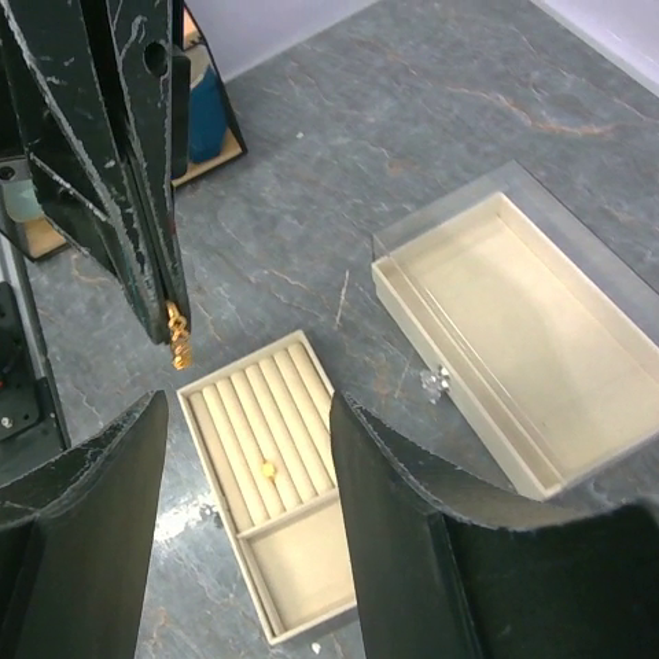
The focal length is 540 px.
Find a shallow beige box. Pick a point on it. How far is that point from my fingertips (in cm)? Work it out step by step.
Where the fingertips would meet: pixel (248, 406), depth: about 14.9 cm
Shallow beige box: pixel (256, 415), depth: about 49.5 cm
Forward = object depth - fingertip depth = 49.5 - 14.9 = 34.6 cm
Right of the fingertips: about 0.2 cm
Down from the fingertips: about 5.7 cm
Distance = sqrt(forward^2 + right^2 + down^2) = sqrt(34.6^2 + 0.2^2 + 5.7^2) = 35.1 cm
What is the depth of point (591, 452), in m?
0.39
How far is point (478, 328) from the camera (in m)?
0.45
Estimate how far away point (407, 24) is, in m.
0.69
